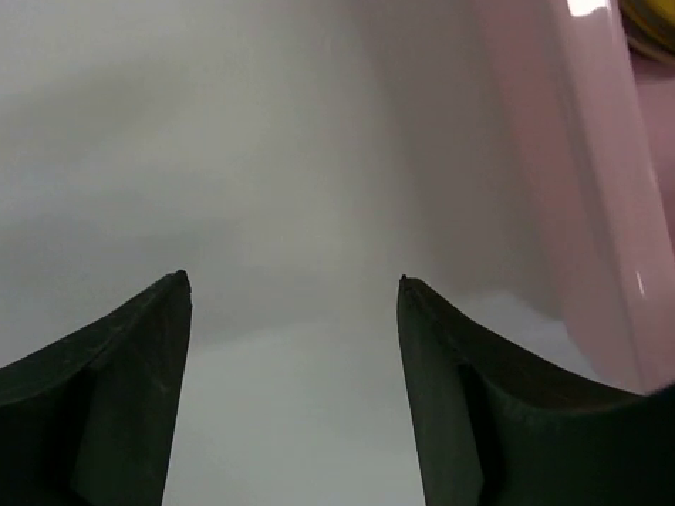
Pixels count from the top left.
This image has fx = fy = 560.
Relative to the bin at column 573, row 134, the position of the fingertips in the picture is lower.
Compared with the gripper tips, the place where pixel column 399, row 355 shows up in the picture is lower.
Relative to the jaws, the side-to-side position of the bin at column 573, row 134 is 7.3 centimetres right.
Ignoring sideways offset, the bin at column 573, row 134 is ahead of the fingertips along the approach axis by 2.8 centimetres.
